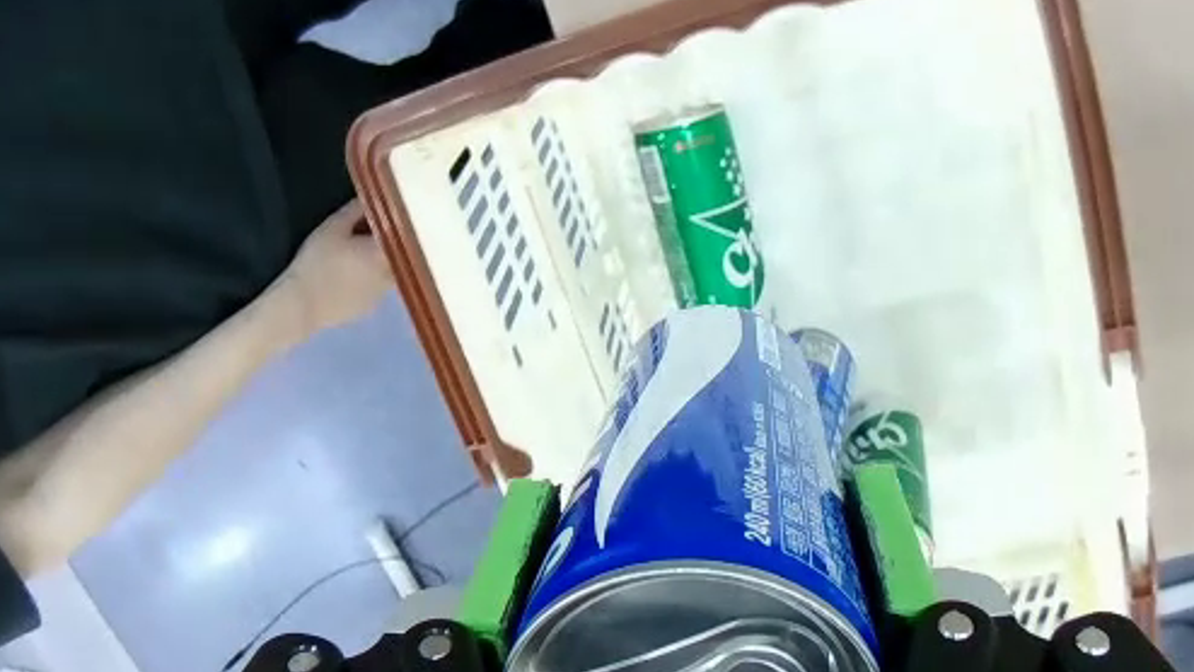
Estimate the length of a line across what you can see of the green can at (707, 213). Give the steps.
Actual size: about 4.7 cm
Edges: (658, 226), (747, 203)
Size in pixels = sqrt((747 - 658)^2 + (226 - 203)^2) = 92 px
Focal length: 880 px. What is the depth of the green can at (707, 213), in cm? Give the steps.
Depth = focal length * actual size / size in pixels = 880 * 4.7 / 92 = 45.0 cm
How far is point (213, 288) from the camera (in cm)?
58.0
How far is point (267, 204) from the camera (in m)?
0.61
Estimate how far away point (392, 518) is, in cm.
183.6
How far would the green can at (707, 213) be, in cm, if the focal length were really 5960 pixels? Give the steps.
Depth = focal length * actual size / size in pixels = 5960 * 4.7 / 92 = 304.5 cm
